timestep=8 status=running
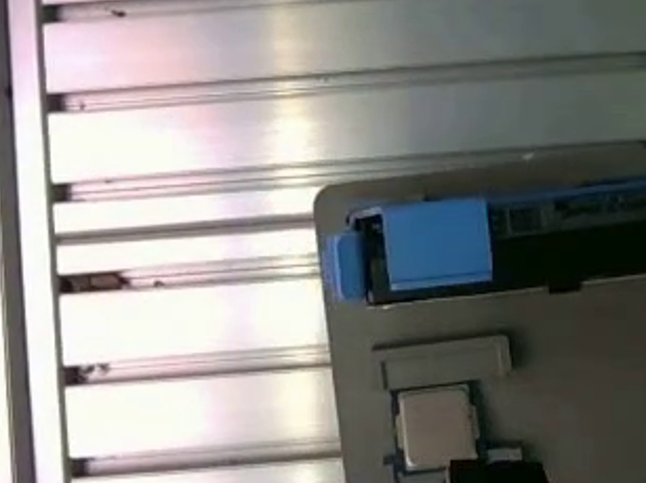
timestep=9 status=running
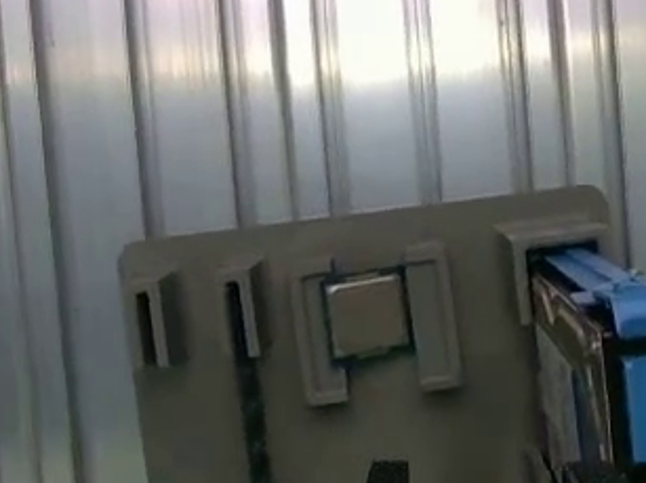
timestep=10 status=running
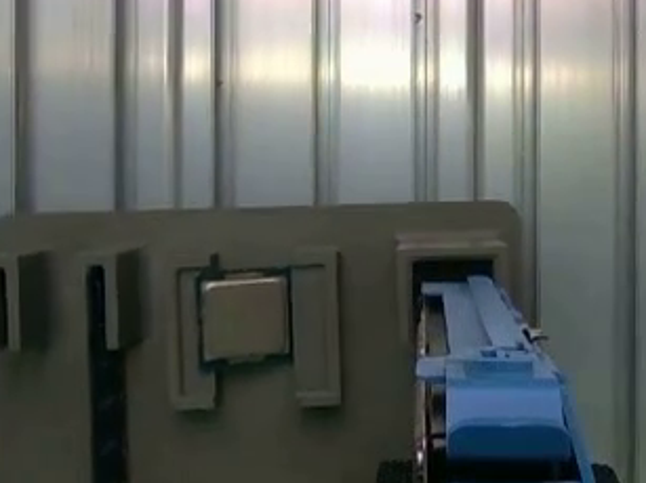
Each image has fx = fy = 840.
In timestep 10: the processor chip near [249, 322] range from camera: 31.6 cm
